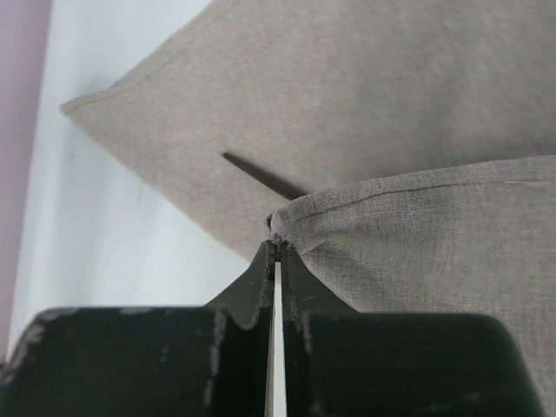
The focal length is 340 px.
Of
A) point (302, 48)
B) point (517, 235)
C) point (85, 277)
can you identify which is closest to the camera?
point (517, 235)

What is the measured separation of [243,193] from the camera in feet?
0.863

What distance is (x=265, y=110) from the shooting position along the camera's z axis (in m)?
0.254

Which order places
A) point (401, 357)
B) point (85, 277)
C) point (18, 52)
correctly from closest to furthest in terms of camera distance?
point (401, 357)
point (85, 277)
point (18, 52)

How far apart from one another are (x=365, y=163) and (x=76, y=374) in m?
0.199

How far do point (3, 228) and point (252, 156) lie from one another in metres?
0.442

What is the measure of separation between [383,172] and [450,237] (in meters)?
0.056

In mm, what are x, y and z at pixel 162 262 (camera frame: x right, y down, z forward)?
(-111, 48, 317)

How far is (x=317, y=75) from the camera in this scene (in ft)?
0.759

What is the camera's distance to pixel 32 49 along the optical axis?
464 mm

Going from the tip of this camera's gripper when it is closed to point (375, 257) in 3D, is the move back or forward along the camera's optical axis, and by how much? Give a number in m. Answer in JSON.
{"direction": "forward", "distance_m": 0.032}

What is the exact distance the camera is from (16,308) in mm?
487

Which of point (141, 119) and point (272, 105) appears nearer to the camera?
point (272, 105)

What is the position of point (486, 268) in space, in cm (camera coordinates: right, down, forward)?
(10.0, 2.8, 16.6)

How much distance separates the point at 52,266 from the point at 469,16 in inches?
19.71

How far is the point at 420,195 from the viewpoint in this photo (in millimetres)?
176

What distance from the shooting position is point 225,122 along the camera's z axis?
0.276 metres

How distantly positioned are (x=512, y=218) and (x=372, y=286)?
3.00 inches

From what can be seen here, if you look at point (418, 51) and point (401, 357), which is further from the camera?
point (418, 51)

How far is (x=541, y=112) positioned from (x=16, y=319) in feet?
2.091

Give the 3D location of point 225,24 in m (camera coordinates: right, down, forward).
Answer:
(-0.047, -0.154, 0.279)

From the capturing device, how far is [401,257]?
179 mm

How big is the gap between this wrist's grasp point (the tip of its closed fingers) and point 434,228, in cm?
8.3

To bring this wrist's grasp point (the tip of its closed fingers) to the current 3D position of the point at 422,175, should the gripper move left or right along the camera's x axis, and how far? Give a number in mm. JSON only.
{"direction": "right", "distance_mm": 76}

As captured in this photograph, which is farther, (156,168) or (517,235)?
(156,168)

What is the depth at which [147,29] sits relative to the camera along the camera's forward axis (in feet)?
1.111

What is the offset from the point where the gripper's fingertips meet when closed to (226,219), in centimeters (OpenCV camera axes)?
(-4.3, -1.0, 12.3)
